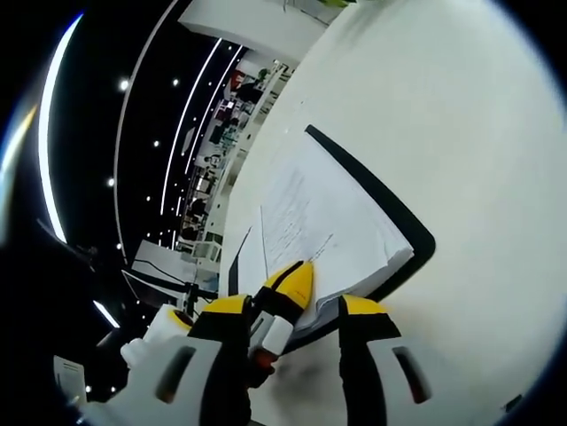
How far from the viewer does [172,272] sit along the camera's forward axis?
3.935 metres

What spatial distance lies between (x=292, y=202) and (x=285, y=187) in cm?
5.4

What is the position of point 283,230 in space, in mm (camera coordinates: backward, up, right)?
(-268, -18, -10)

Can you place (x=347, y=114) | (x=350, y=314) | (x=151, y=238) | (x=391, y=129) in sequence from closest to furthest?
1. (x=350, y=314)
2. (x=391, y=129)
3. (x=347, y=114)
4. (x=151, y=238)

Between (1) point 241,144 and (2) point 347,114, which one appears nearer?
(2) point 347,114

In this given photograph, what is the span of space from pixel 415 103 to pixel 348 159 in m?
0.100

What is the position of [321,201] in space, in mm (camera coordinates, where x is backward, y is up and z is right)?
(-206, 19, 34)

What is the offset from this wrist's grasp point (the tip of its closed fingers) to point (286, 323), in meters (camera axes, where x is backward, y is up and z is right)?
(-0.008, -0.023, -0.007)

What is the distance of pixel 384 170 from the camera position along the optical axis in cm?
14.7

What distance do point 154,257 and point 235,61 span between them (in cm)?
670.0

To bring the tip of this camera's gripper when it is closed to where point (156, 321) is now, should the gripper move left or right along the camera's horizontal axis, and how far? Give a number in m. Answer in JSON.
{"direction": "left", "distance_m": 0.110}

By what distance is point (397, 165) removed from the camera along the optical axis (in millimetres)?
135

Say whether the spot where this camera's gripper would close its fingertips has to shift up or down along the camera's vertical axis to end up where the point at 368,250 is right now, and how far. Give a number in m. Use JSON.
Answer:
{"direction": "up", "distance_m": 0.038}

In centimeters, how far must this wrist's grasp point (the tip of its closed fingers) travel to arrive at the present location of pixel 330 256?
5.6

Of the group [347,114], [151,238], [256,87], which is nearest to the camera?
[347,114]

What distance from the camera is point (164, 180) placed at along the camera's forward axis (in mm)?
4655

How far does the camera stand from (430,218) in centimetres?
10.0

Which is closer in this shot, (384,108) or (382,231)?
(382,231)

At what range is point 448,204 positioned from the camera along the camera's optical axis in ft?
0.290

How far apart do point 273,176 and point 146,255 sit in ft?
17.064

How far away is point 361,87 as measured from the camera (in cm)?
20.8

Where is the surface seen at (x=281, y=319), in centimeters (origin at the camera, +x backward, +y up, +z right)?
(-13.5, -8.1, -0.8)

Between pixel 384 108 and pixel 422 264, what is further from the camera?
pixel 384 108

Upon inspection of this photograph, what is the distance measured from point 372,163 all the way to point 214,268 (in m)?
3.720

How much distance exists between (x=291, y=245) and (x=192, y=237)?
5322 millimetres

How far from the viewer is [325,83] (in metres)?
0.335

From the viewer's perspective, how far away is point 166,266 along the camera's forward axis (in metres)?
3.958
